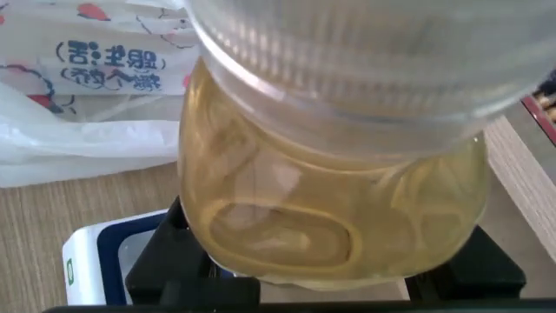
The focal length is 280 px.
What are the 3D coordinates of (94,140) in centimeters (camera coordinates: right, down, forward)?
(-14.3, -1.1, 21.6)

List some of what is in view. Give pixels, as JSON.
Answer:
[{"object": "bottle", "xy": [330, 200]}, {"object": "bag", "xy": [87, 103]}, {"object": "scanner", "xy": [95, 260]}]

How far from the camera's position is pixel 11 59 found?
0.746ft

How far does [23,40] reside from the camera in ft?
0.745

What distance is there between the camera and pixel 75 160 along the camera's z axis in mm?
234

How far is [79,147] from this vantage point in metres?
0.213

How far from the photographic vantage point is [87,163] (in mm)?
245

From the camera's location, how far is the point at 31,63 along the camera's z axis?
0.234 m

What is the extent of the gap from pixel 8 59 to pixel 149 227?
0.181 meters

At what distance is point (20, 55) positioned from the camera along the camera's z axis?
0.230 metres

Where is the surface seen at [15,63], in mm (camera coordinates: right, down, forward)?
(-217, -75, 229)

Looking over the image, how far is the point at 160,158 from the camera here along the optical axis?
29.0 cm
